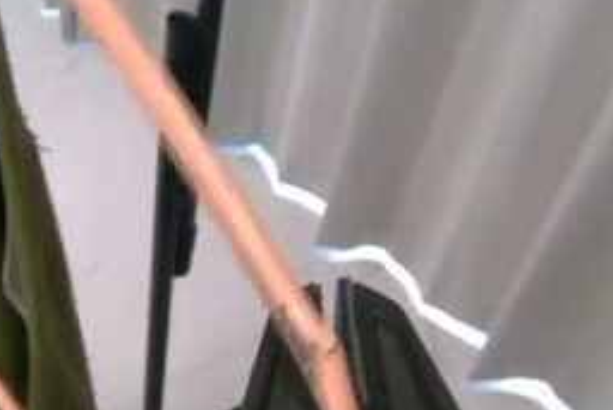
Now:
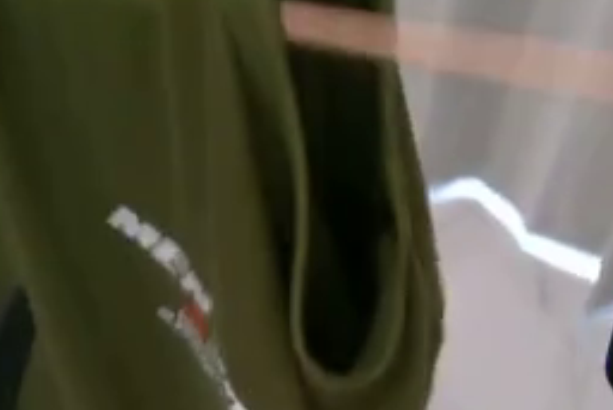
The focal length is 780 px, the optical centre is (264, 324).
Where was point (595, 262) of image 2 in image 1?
[481, 334]
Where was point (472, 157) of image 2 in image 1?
[376, 224]
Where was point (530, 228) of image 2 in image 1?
[425, 297]
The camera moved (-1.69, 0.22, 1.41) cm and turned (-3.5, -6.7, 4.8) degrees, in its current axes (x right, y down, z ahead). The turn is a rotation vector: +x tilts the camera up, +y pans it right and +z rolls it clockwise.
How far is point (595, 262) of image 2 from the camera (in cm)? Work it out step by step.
Match in image 1: (481, 334)
Lens distortion: small
Corrected for the turn = (481, 334) rotated by (3.5, 6.7, -4.8) degrees = (582, 263)
Disparity in x = 582 - 595 = -13 px
Pixels from centre = 582 - 264 = 318 px
Depth = (focal length · move right - pixels from centre · move ahead) / disparity = (780 · (-1.69) - 318 · 1.41) / (-13) = (-1318.2 - 448.38) / (-13) = -1766.58 / (-13) = 135.9 cm
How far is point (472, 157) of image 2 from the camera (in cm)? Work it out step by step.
Match in image 1: (376, 224)
Lens distortion: small
Corrected for the turn = (376, 224) rotated by (3.5, 6.7, -4.8) degrees = (461, 159)
Disparity in x = 461 - 472 = -11 px
Pixels from centre = 461 - 264 = 197 px
Depth = (focal length · move right - pixels from centre · move ahead) / disparity = (780 · (-1.69) - 197 · 1.41) / (-11) = (-1318.2 - 277.77) / (-11) = -1595.97 / (-11) = 145.1 cm
